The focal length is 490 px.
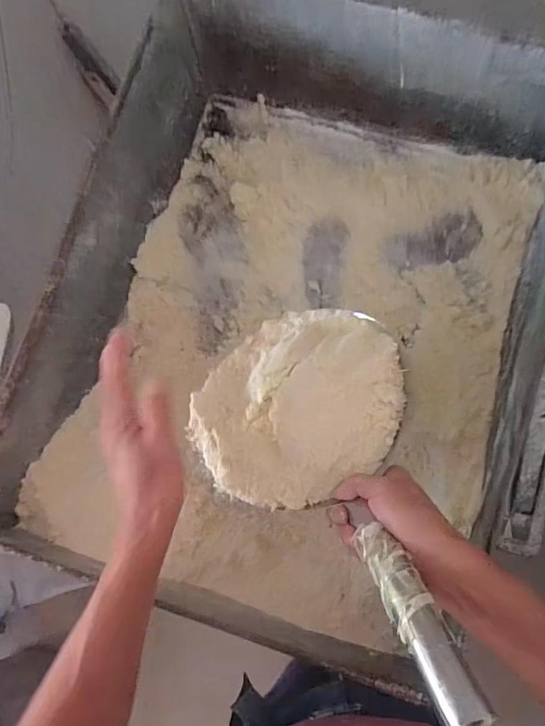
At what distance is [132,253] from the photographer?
707 mm

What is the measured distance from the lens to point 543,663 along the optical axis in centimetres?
33.3

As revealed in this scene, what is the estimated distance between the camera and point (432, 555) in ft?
1.235

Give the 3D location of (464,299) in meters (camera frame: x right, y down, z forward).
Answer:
(0.269, -0.081, 0.690)

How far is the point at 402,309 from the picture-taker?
0.701 meters

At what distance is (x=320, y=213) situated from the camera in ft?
2.495

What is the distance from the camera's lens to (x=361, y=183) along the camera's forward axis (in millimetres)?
749

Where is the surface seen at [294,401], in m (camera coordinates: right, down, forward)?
(0.023, 0.042, 0.485)

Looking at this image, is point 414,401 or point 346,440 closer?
point 346,440

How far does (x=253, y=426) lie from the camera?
508 millimetres

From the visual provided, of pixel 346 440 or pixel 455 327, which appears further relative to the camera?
pixel 455 327

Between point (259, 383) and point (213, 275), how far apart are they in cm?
28.7

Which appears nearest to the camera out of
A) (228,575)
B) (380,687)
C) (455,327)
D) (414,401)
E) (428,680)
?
(428,680)

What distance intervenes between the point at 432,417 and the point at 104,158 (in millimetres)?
478

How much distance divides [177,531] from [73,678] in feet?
0.711

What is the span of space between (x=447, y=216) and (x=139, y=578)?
2.091 ft

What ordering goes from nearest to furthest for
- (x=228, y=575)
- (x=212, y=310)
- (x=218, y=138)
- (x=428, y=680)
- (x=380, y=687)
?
(x=428, y=680), (x=380, y=687), (x=228, y=575), (x=212, y=310), (x=218, y=138)

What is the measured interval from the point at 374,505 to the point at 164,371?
388mm

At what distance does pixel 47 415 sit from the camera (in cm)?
60.1

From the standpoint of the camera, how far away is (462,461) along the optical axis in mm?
527

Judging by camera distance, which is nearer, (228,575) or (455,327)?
(228,575)

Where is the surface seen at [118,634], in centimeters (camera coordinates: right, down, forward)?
(-12.3, 21.8, 36.2)

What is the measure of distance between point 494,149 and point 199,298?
464 mm
